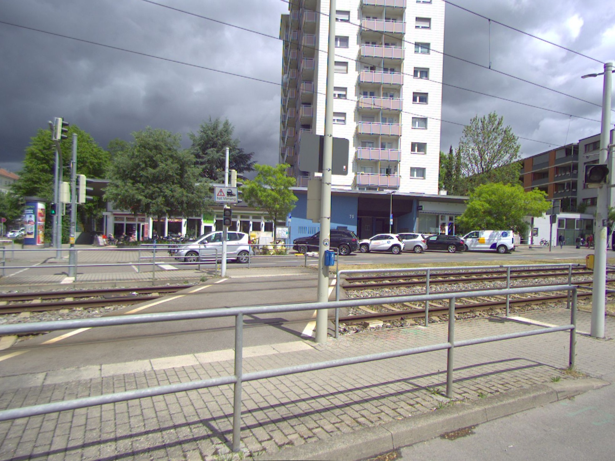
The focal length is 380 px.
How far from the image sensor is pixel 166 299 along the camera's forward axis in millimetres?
7781

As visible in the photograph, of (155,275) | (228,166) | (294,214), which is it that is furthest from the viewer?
(228,166)

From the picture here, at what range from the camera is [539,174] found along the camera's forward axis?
74.4 metres

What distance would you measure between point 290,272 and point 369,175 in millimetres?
31300

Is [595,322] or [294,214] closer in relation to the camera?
[595,322]

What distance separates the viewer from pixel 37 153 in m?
43.0

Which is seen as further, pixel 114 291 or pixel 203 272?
pixel 203 272

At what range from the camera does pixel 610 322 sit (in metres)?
6.72

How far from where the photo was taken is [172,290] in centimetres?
907

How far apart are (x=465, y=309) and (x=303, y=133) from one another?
5.34 metres

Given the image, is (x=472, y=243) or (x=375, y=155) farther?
(x=375, y=155)

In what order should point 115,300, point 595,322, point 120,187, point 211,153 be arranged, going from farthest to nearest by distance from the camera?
point 211,153 > point 120,187 > point 115,300 > point 595,322

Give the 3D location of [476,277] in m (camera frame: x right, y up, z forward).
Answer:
(6.13, -1.66, 13.99)

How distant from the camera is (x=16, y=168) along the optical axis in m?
43.4

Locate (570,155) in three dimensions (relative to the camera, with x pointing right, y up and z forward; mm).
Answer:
(43302, 11947, 63926)

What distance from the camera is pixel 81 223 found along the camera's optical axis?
4159 cm

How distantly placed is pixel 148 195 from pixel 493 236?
94.9 ft

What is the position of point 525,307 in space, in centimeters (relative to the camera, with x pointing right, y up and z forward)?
(431, -147, 764)

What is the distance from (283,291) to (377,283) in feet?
12.2

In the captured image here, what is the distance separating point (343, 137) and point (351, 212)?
113 ft

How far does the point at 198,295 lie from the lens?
27.1ft

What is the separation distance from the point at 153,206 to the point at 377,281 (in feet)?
67.9

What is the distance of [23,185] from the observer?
139ft
